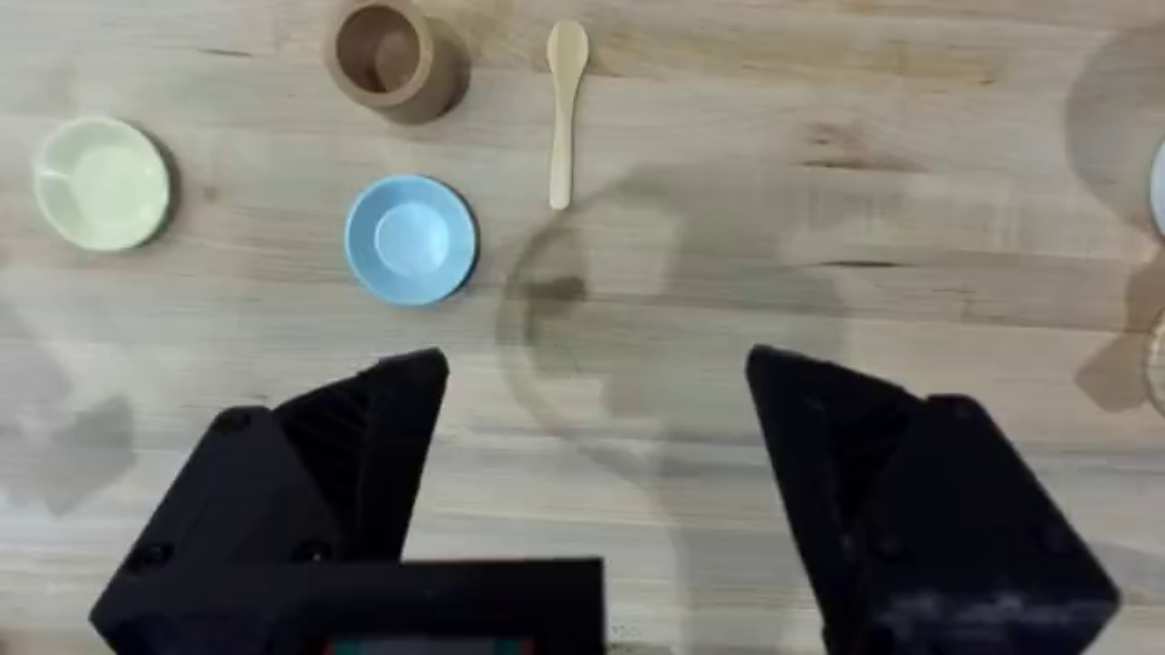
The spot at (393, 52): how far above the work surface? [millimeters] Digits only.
15

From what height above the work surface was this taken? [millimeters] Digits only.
415

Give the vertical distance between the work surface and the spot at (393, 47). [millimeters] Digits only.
17

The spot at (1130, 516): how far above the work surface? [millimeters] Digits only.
0

